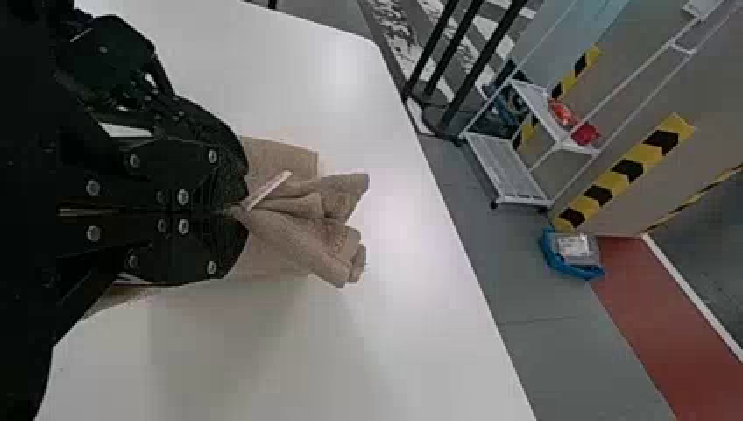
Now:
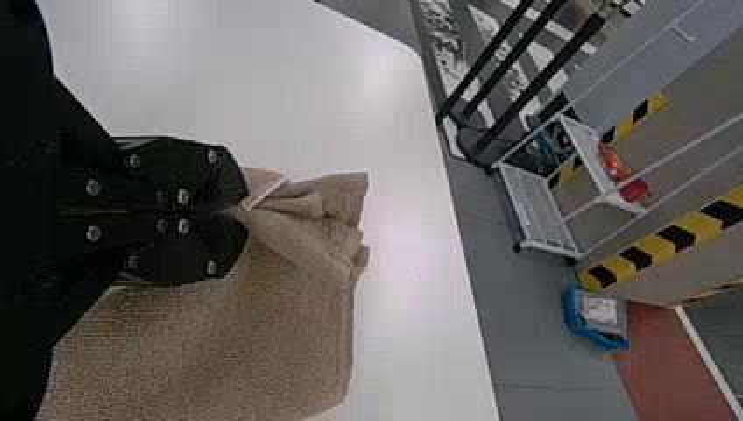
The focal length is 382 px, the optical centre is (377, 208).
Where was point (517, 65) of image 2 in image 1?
[466, 40]
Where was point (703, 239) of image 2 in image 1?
[650, 167]
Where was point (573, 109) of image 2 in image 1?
[522, 72]
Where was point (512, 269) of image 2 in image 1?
[493, 225]
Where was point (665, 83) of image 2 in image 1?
[595, 38]
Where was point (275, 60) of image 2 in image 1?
[268, 65]
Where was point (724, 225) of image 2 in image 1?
[664, 151]
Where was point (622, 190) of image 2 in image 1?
[574, 135]
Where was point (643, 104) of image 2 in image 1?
[581, 59]
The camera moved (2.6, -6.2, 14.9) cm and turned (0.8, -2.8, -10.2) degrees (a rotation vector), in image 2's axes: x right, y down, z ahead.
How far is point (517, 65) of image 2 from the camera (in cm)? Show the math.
Same point in image 1: (466, 40)
Lens distortion: small
Corrected for the turn = (466, 40) rotated by (-0.8, 2.8, 10.2) degrees = (514, 64)
Disparity in x = 514 − 517 = -3 px, too small to triangulate
Depth ≈ 361.5 cm
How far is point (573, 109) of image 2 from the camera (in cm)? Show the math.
Same point in image 1: (522, 72)
Lens distortion: small
Corrected for the turn = (522, 72) rotated by (-0.8, 2.8, 10.2) degrees = (565, 105)
Disparity in x = 565 − 573 = -8 px, too small to triangulate
Depth ≈ 226.2 cm
